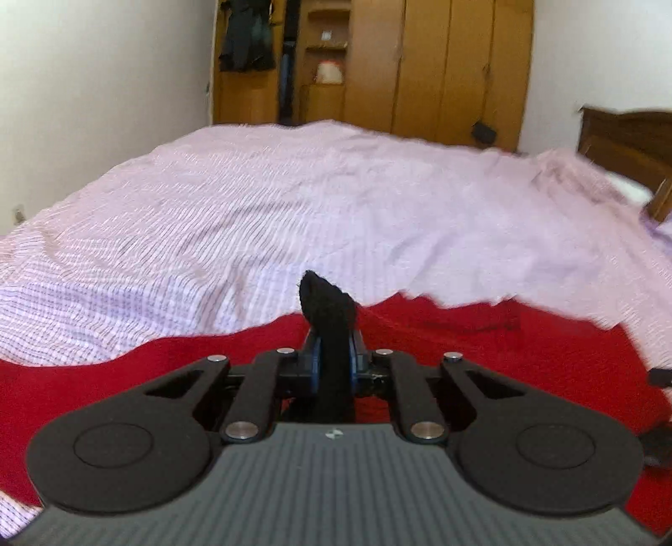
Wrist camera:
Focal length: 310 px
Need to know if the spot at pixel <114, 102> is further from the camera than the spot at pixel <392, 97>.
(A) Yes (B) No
(B) No
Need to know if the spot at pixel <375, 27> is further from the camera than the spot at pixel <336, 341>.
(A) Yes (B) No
(A) Yes
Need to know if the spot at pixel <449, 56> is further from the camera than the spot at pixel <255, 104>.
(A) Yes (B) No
(B) No
